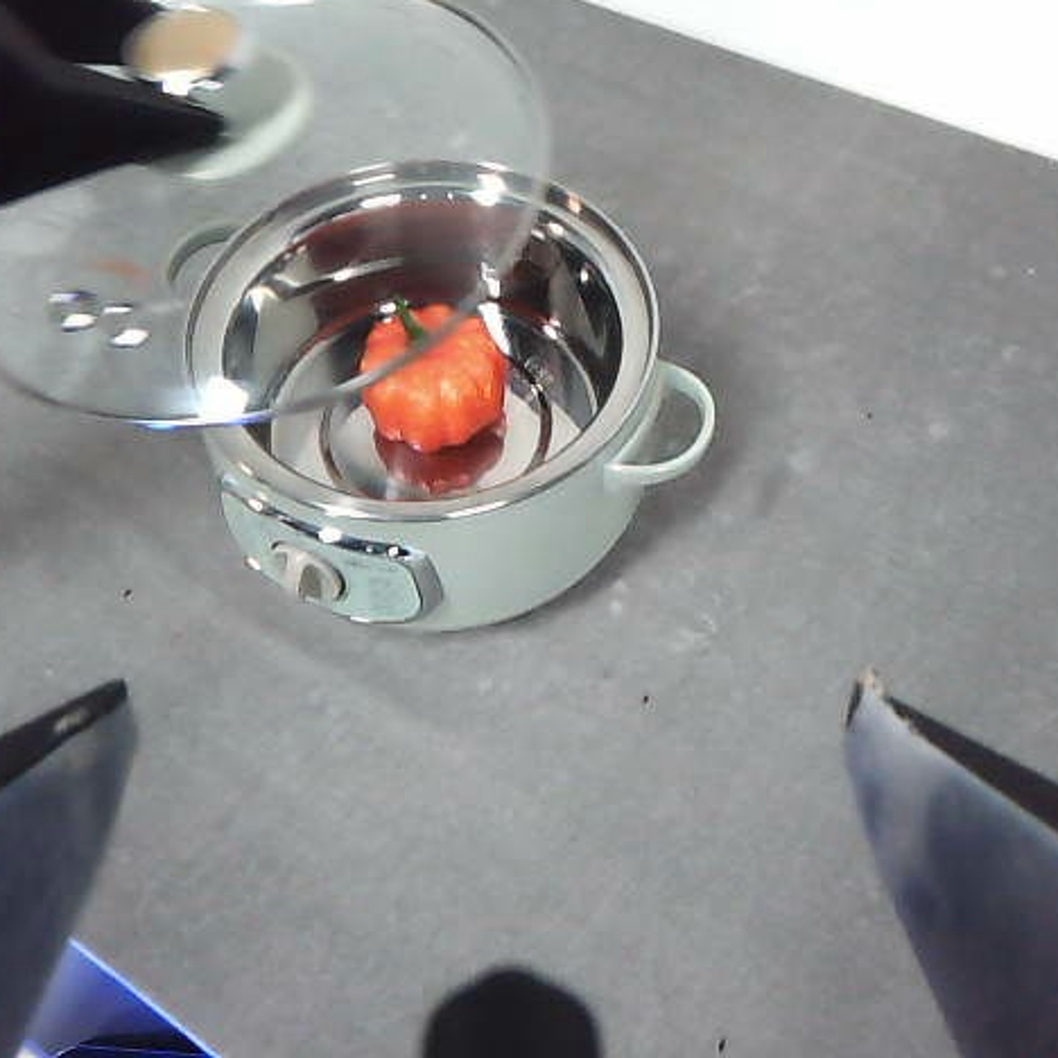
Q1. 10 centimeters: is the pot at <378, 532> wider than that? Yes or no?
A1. Yes

